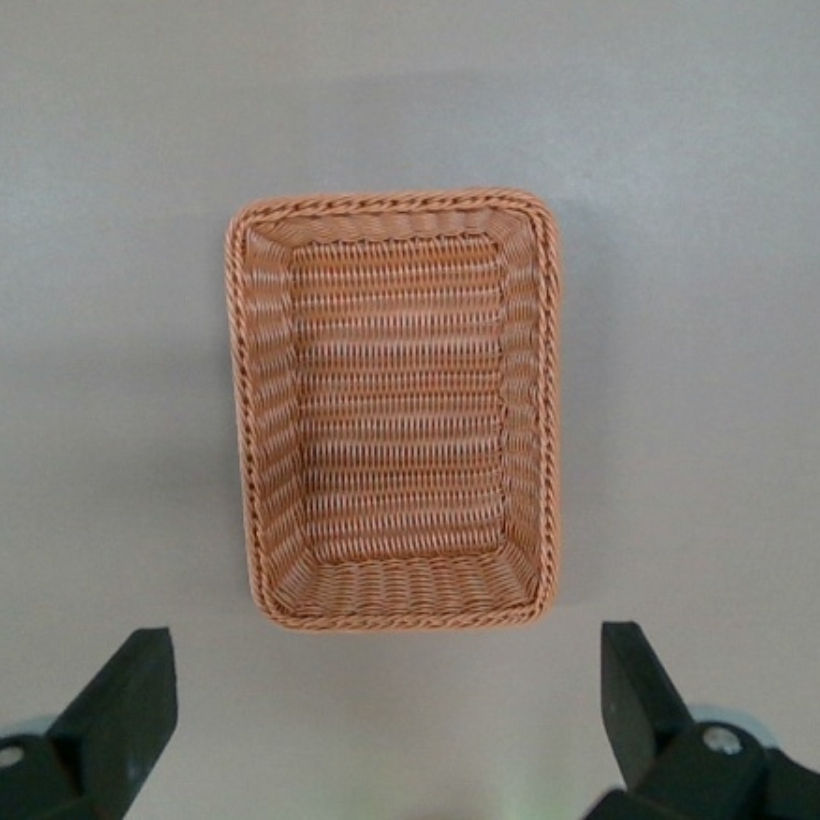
Query: In this image, is the basket narrower than 200 millimetres?
Result: No.
Query: What is the true length of the basket, not its size in pixels in millimetres?
Result: 341
